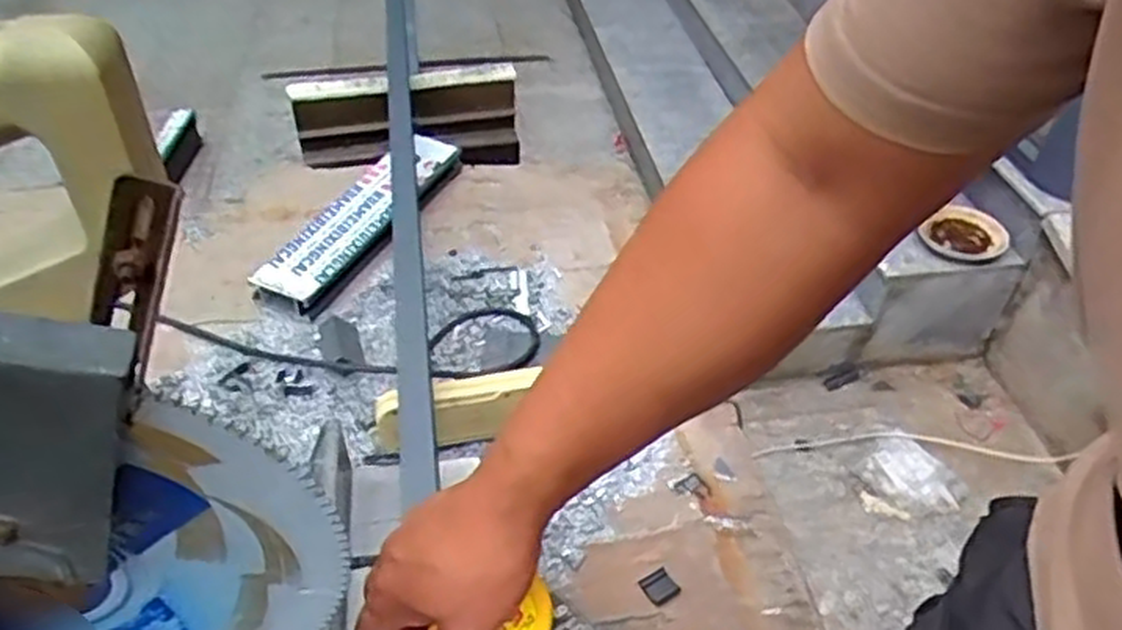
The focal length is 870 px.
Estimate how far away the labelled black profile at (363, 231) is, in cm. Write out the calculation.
Opposite edges: (277, 296), (444, 141)
Real span ≈ 27.9 cm
Span in pixels = √((444 − 277)² + (296 − 141)²) = 228 px
Depth = focal length × real span / span in pixels = 870 × 27.9 / 228 = 106.5 cm
